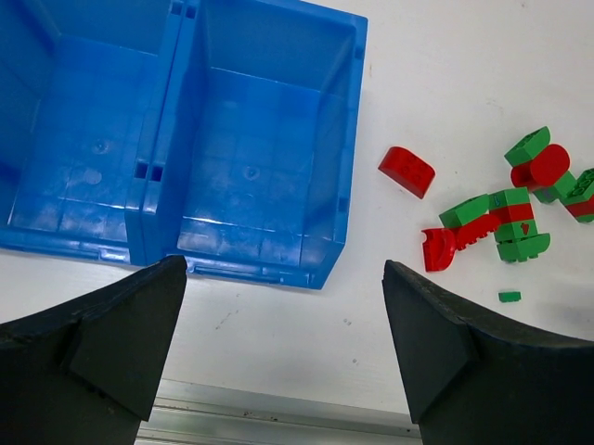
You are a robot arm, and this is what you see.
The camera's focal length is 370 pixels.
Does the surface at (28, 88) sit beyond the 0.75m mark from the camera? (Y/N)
N
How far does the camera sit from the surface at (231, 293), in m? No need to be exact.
approx. 0.37m
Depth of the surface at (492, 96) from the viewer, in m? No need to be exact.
approx. 0.47m
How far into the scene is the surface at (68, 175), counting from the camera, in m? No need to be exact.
approx. 0.35m
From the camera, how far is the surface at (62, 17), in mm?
approx. 345mm
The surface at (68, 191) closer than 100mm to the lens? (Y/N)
N
